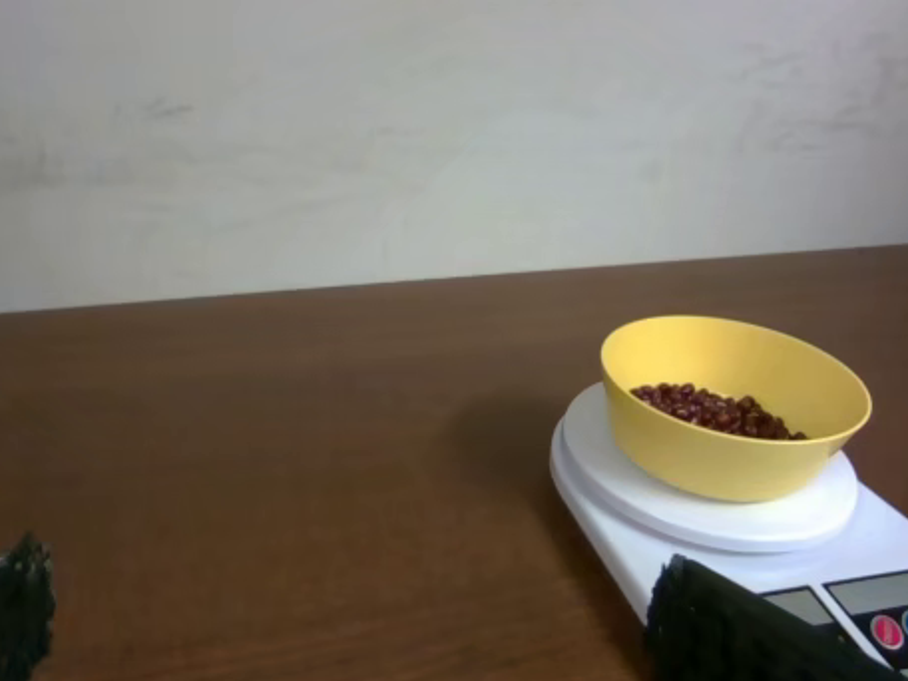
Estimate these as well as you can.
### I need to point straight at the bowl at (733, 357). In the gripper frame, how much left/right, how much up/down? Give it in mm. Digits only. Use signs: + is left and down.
[-211, 87]

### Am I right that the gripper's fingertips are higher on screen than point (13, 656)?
yes

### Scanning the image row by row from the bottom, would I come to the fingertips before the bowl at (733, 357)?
yes

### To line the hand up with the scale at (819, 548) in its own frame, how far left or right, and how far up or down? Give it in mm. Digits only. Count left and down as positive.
[-213, 137]

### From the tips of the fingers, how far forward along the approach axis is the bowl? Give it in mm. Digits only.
258

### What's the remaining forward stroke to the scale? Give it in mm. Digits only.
158

